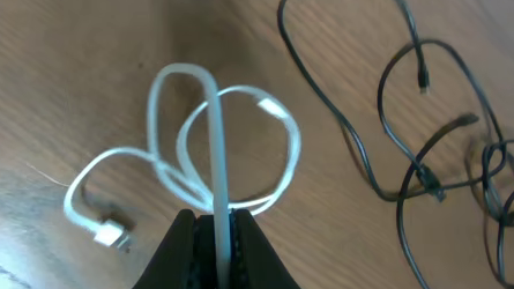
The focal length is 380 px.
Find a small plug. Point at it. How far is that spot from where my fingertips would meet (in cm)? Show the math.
Where the fingertips would meet: pixel (210, 233), depth: about 9.5 cm
Small plug: pixel (427, 179), depth: about 38.6 cm
Ahead = object depth - fingertip depth = 38.6 - 9.5 = 29.1 cm
Right of the fingertips: about 22.2 cm
Down from the fingertips: about 4.8 cm
Straight-line distance = sqrt(ahead^2 + right^2 + down^2) = sqrt(29.1^2 + 22.2^2 + 4.8^2) = 36.9 cm
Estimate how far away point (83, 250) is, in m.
0.268
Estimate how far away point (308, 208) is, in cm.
33.4
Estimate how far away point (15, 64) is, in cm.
27.6
